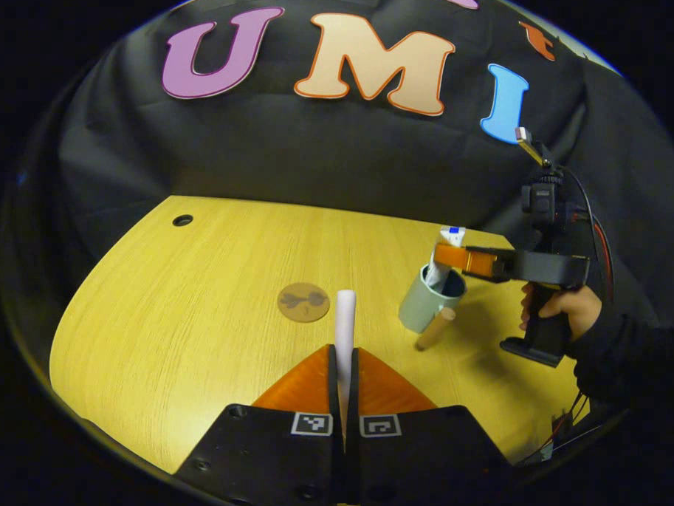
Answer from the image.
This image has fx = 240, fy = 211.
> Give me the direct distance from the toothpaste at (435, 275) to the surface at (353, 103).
Estimated: 46.5cm.
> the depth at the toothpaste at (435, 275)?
It's 32.3cm away.
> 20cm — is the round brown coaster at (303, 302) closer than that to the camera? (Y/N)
N.
